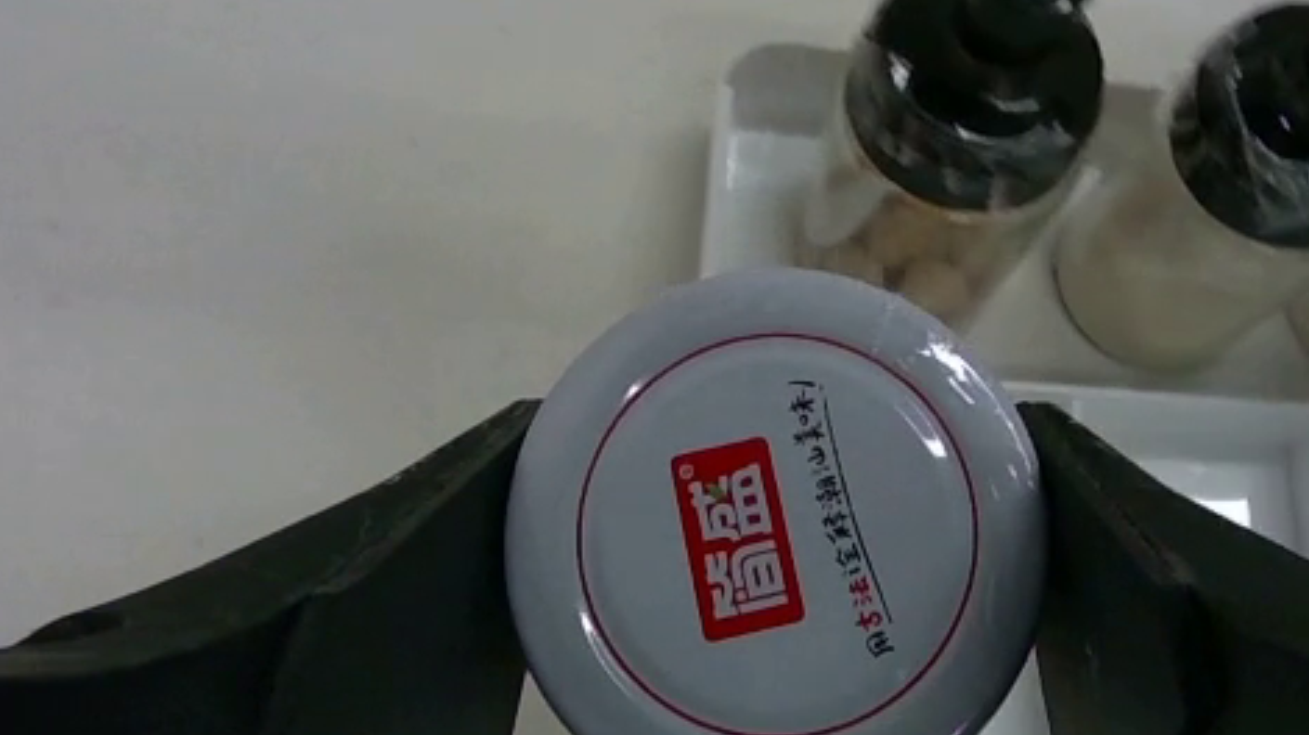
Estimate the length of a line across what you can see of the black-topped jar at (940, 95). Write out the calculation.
Real size ≈ 5.6 cm
Edges: (852, 58), (1078, 153)
Size in the image = √((1078 − 852)² + (153 − 58)²) = 245 px
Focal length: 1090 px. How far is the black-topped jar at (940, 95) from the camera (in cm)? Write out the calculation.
Depth = focal length × real size ÷ size in the image = 1090 × 5.6 ÷ 245 = 24.9 cm
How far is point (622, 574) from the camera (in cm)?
11.8
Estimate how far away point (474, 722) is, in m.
0.114
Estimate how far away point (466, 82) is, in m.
0.353
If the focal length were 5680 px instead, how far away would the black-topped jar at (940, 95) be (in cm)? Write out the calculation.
Depth = focal length × real size ÷ size in the image = 5680 × 5.6 ÷ 245 = 129.8 cm
